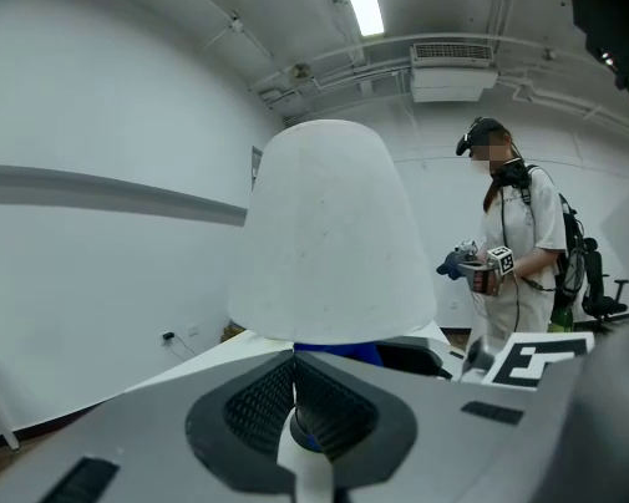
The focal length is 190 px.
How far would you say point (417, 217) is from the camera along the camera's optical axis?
6.807ft

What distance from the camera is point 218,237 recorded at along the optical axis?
5.322ft

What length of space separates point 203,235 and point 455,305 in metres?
2.77

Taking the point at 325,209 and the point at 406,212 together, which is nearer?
the point at 325,209

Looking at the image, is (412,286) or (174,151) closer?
(412,286)

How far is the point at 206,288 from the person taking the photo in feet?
4.80

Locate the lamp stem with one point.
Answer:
(313, 486)

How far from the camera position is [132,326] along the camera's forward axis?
2.830 feet

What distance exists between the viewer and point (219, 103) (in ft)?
4.61

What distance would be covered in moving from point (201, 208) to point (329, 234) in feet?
5.55

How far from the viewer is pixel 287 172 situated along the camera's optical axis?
0.14 m

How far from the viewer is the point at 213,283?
154.3 centimetres

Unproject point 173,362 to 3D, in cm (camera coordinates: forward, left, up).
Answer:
(109.6, 107.9, -88.1)

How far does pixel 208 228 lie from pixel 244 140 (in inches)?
41.03

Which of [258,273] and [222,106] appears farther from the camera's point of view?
[222,106]

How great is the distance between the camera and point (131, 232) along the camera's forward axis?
2.971 feet

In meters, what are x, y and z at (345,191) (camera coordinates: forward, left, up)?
(0.125, -0.021, 0.041)

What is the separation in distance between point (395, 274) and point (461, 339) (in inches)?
102.91
